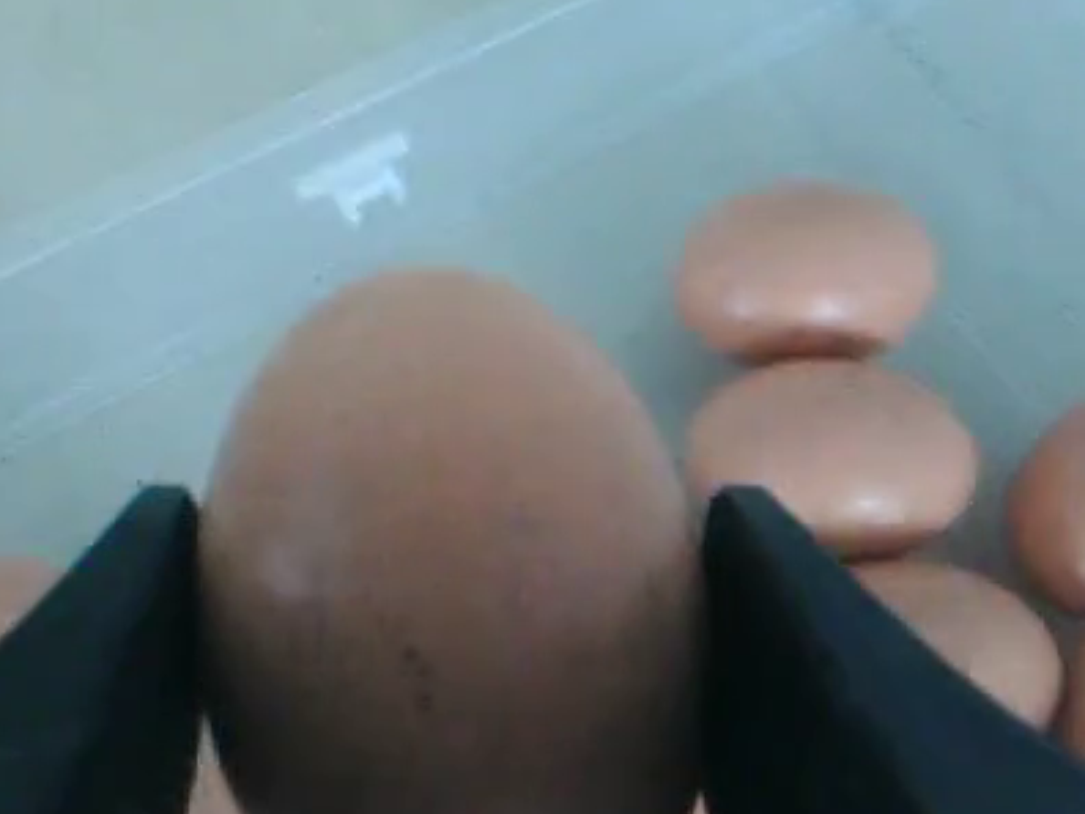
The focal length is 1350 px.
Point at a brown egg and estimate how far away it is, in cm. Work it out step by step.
Position in the image: (450, 527)
Edge pixels: (204, 605), (700, 605)
Span in the image = 700 − 204 = 496 px
Real span ≈ 3.8 cm
Distance from the camera = focal length × real span / span in the image = 1350 × 3.8 / 496 = 10.3 cm
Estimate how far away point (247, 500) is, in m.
0.105
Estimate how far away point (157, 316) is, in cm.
29.5
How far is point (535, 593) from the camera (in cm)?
9.8
